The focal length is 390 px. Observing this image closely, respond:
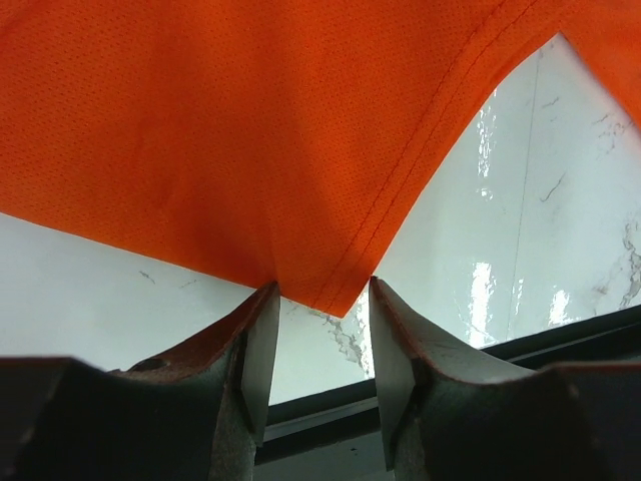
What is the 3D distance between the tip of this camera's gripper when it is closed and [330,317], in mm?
19

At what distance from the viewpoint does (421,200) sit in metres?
0.148

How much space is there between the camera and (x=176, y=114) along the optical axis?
0.116 meters

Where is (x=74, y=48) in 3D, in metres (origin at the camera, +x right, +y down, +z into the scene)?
(-0.067, -0.051, 0.103)

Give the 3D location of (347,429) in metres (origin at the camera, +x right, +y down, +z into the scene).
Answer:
(0.011, 0.095, 0.198)

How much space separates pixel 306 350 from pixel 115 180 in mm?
99

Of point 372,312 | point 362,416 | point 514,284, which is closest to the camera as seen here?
point 372,312

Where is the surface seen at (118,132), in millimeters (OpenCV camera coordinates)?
(-61, -32, 114)

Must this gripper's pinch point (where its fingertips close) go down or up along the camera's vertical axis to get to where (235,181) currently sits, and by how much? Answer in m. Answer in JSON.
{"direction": "up", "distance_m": 0.038}

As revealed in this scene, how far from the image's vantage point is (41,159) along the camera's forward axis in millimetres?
112

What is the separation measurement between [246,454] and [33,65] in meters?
0.113

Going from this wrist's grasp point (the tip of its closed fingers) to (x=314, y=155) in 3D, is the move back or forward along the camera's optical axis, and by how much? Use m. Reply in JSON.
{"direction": "back", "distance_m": 0.020}

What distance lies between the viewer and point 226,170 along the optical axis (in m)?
0.126

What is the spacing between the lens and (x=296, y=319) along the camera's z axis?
16.0 cm

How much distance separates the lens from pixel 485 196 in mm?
154

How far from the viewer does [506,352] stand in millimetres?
200

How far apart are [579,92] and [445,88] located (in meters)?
0.056

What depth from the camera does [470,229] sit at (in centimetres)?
15.9

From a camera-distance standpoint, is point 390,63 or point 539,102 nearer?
point 390,63

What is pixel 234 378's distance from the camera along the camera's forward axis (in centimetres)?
7.6

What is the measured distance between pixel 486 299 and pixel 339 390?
3.17 inches

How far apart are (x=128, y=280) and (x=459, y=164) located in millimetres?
126

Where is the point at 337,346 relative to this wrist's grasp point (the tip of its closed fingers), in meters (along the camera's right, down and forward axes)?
(0.006, 0.027, 0.022)

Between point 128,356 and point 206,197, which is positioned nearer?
point 206,197

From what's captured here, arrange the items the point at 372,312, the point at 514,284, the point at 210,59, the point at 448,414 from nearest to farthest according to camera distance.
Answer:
the point at 448,414
the point at 210,59
the point at 372,312
the point at 514,284

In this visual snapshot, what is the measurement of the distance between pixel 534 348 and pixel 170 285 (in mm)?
182
